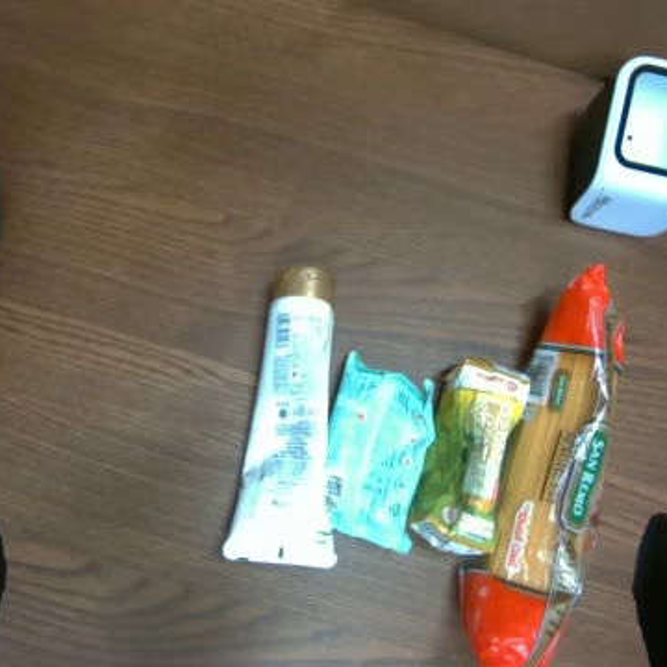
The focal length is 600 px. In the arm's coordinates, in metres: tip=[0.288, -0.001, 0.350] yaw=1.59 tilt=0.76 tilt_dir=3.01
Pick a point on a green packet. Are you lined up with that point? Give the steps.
Green packet: pixel (482, 404)
Where the gripper would land if lowered straight down: (238, 522)
Offset right in the picture ≈ 0.168 m
Offset up in the picture ≈ 0.083 m
Picture right, in the arm's axes = (cos(yaw), sin(yaw)) = (cos(1.59), sin(1.59)) = (-0.019, 1.000)
Picture up, in the arm's axes = (-sin(yaw), cos(yaw)) = (-1.000, -0.019)
Move = offset right * picture right + offset up * picture up = 0.168 * (-0.019, 1.000) + 0.083 * (-1.000, -0.019) = (-0.086, 0.166) m
Target = tip + move = (0.288, -0.001) + (-0.086, 0.166) = (0.202, 0.165) m
Distance to move = sqrt((-0.086)^2 + 0.166^2) = 0.187 m
Lined up (within 0.02 m)? 0.187 >= 0.02, so no
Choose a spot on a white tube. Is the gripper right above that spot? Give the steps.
White tube: pixel (280, 534)
Where the gripper would land if lowered straight down: (238, 522)
Offset right in the picture ≈ 0.028 m
Offset up in the picture ≈ -0.007 m
Picture right, in the arm's axes = (cos(yaw), sin(yaw)) = (cos(1.59), sin(1.59)) = (-0.019, 1.000)
Picture up, in the arm's axes = (-sin(yaw), cos(yaw)) = (-1.000, -0.019)
Move = offset right * picture right + offset up * picture up = 0.028 * (-0.019, 1.000) + (-0.007) * (-1.000, -0.019) = (0.006, 0.028) m
Target = tip + move = (0.288, -0.001) + (0.006, 0.028) = (0.294, 0.027) m
Distance to move = sqrt(0.006^2 + 0.028^2) = 0.029 m
Lined up (within 0.02 m)? 0.029 >= 0.02, so no
